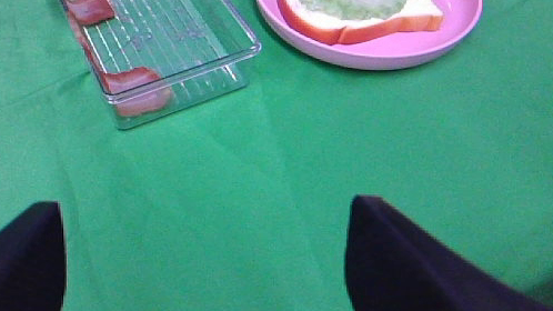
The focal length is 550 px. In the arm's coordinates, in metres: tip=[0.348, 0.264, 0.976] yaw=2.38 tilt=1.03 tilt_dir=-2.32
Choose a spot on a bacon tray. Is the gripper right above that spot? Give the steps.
Bacon tray: pixel (183, 18)
Where the gripper would land: below the picture
Error right in the picture ≈ -0.018 m
Error up in the picture ≈ 0.335 m
Picture right, in the arm's axes = (cos(yaw), sin(yaw)) = (cos(2.38), sin(2.38)) = (-0.724, 0.690)
Picture up, in the arm's axes = (-sin(yaw), cos(yaw)) = (-0.690, -0.724)
Move = error right × picture right + error up × picture up = -0.018 × (-0.724, 0.690) + 0.335 × (-0.690, -0.724) = (-0.218, -0.255) m
Target = tip + move = (0.348, 0.264) + (-0.218, -0.255) = (0.130, 0.009) m
Distance to move = √((-0.218)² + (-0.255)²) = 0.335 m
Lined up (within 0.02 m)? 0.335 ≥ 0.02, so no
